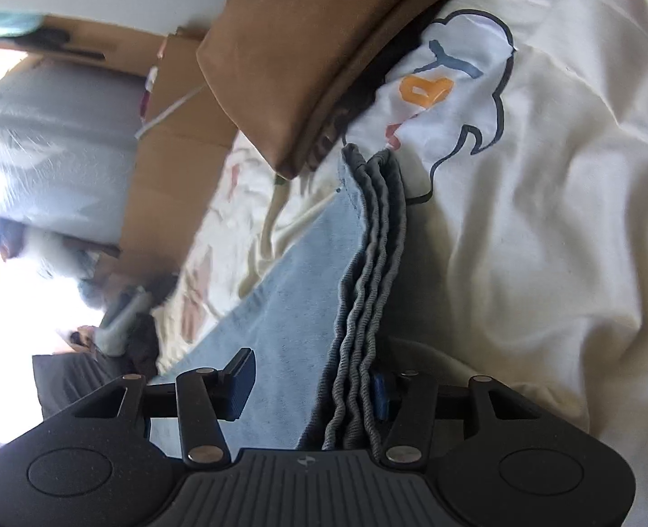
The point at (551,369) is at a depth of 4.0 in.
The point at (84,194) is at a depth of 30.8 in.
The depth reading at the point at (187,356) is 22.2 in.
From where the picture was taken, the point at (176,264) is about 41.6 in away.
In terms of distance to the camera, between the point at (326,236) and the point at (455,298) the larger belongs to the point at (326,236).
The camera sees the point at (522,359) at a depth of 4.6 in.
